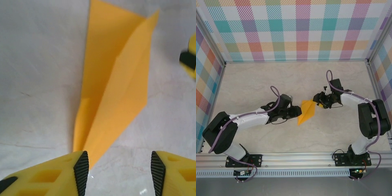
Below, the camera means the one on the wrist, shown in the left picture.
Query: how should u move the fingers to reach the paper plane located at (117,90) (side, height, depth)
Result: 0.1 inches left, 0.1 inches up and 3.8 inches forward.
